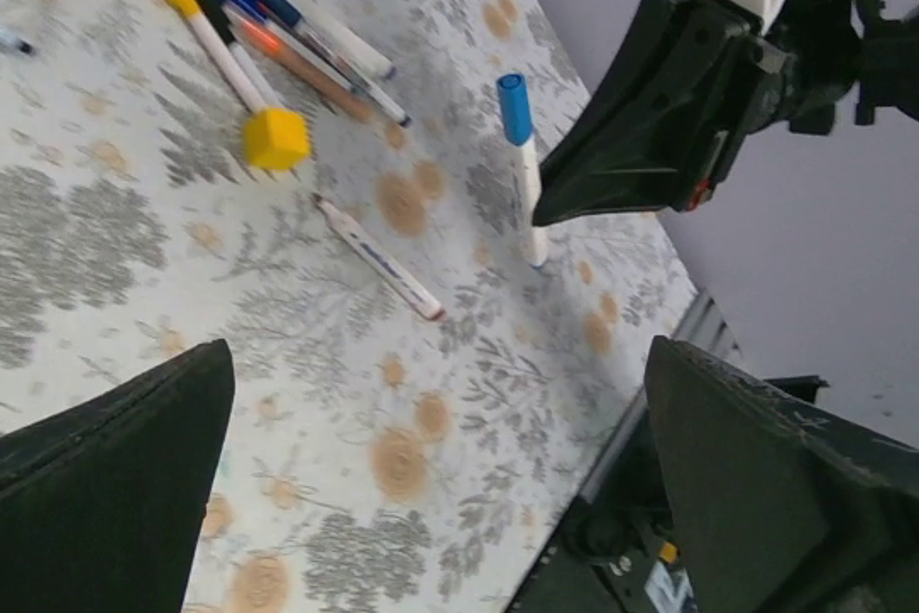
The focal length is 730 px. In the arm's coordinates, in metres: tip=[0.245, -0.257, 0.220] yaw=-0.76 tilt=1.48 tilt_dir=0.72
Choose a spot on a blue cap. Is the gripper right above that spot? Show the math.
Blue cap: pixel (513, 104)
Where the gripper would land: (58, 525)
Error right in the image ≈ 0.080 m
Error up in the image ≈ 0.158 m
Image right, in the arm's axes = (cos(yaw), sin(yaw)) = (cos(-0.76), sin(-0.76)) = (0.725, -0.689)
Image up, in the arm's axes = (-sin(yaw), cos(yaw)) = (0.689, 0.725)
Move = error right × image right + error up × image up = 0.080 × (0.725, -0.689) + 0.158 × (0.689, 0.725) = (0.167, 0.059) m
Goal = tip + move = (0.245, -0.257) + (0.167, 0.059) = (0.412, -0.198) m
Length of the move = √(0.167² + 0.059²) = 0.177 m
Lined up (within 0.02 m)? 0.177 ≥ 0.02, so no
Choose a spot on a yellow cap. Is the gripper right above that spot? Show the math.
Yellow cap: pixel (275, 131)
Where the gripper would land: (58, 525)
Error right in the image ≈ 0.044 m
Error up in the image ≈ 0.210 m
Image right, in the arm's axes = (cos(yaw), sin(yaw)) = (cos(-0.76), sin(-0.76)) = (0.725, -0.689)
Image up, in the arm's axes = (-sin(yaw), cos(yaw)) = (0.689, 0.725)
Move = error right × image right + error up × image up = 0.044 × (0.725, -0.689) + 0.210 × (0.689, 0.725) = (0.177, 0.122) m
Goal = tip + move = (0.245, -0.257) + (0.177, 0.122) = (0.422, -0.135) m
Length of the move = √(0.177² + 0.122²) = 0.215 m
Lined up (within 0.02 m)? 0.215 ≥ 0.02, so no
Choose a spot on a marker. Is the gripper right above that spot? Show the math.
Marker: pixel (349, 231)
Where the gripper would land: (58, 525)
Error right in the image ≈ 0.112 m
Error up in the image ≈ 0.187 m
Image right, in the arm's axes = (cos(yaw), sin(yaw)) = (cos(-0.76), sin(-0.76)) = (0.725, -0.689)
Image up, in the arm's axes = (-sin(yaw), cos(yaw)) = (0.689, 0.725)
Move = error right × image right + error up × image up = 0.112 × (0.725, -0.689) + 0.187 × (0.689, 0.725) = (0.210, 0.058) m
Goal = tip + move = (0.245, -0.257) + (0.210, 0.058) = (0.455, -0.199) m
Length of the move = √(0.210² + 0.058²) = 0.218 m
Lined up (within 0.02 m)? 0.218 ≥ 0.02, so no
